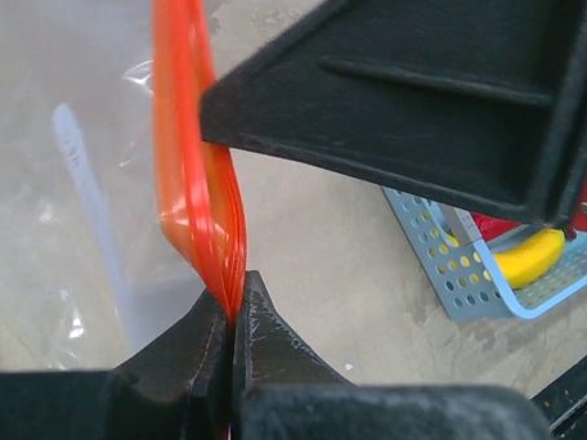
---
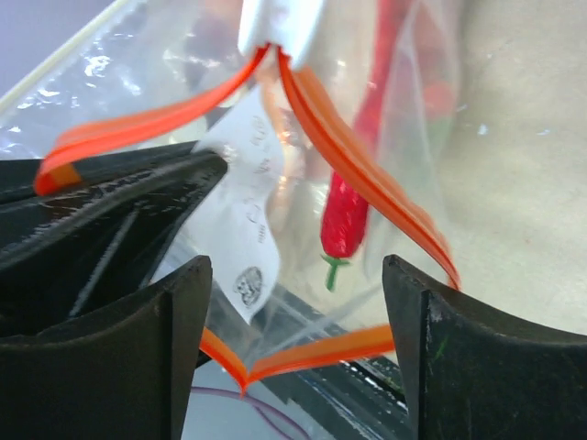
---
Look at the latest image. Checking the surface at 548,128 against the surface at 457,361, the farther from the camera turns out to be the surface at 548,128.
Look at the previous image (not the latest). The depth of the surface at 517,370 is 446 millimeters.
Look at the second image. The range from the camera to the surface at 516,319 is 82 millimeters.
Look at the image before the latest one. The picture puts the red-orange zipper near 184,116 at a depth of 125 millimeters.
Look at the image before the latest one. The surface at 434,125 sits 108 millimeters from the camera.
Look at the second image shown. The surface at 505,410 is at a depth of 64 millimeters.
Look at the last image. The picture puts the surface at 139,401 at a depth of 83 millimeters.
